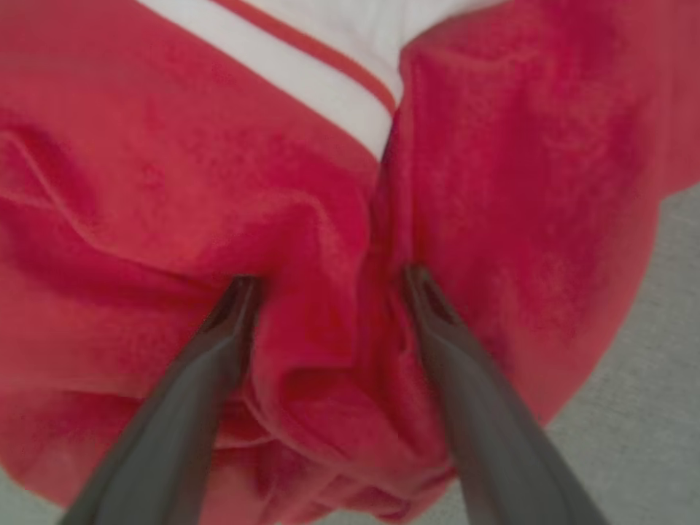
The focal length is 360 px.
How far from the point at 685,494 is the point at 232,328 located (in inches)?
6.74

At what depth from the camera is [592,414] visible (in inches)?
4.72

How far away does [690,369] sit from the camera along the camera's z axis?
0.383 feet

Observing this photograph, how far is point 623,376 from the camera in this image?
0.386 ft

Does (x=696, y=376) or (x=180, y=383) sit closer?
(x=180, y=383)

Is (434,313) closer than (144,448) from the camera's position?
No

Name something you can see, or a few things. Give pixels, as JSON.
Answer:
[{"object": "thin shirt", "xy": [103, 181]}]

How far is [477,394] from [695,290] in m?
0.102

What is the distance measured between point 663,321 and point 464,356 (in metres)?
0.090

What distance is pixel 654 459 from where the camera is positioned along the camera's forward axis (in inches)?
4.81

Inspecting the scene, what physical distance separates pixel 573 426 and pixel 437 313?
0.077 metres

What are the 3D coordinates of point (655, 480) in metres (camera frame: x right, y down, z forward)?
(0.110, 0.079, 0.123)

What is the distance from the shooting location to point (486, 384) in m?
0.068

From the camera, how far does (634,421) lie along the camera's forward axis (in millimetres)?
120

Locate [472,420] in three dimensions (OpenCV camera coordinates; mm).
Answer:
(23, 29, 66)

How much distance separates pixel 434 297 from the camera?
0.091m

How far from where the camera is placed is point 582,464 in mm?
123

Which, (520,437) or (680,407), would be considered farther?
(680,407)
